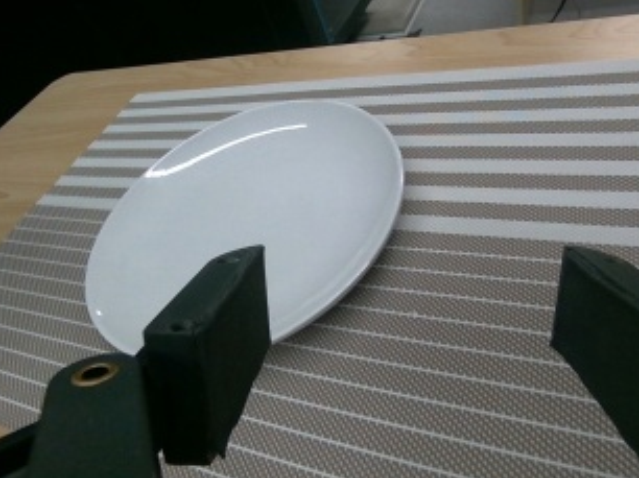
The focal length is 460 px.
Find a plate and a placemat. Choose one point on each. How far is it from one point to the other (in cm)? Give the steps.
Plate: pixel (282, 180), depth ≈ 30.0 cm
Placemat: pixel (420, 399), depth ≈ 19.1 cm
Difference across the image ≈ 13.5 cm
Depth difference = 30.0 - 19.1 = 10.9 cm
Distance = √(difference across the image² + depth difference²) = √(13.5² + 10.9²) = 17.4 cm
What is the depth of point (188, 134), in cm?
37.8
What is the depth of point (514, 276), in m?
0.214
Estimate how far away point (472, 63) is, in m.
0.331
